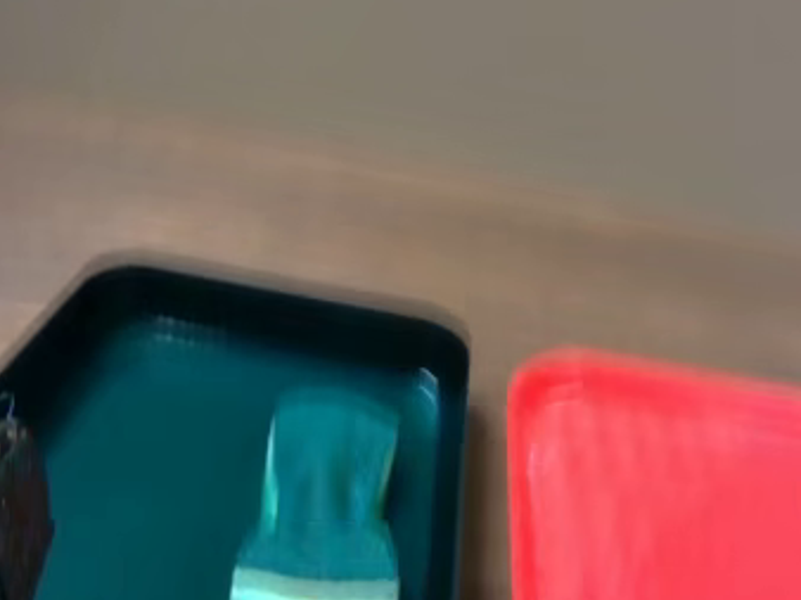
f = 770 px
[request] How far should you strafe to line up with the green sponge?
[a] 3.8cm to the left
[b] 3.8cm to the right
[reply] a
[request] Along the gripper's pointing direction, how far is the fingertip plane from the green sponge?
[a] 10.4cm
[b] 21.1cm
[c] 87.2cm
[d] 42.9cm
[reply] a
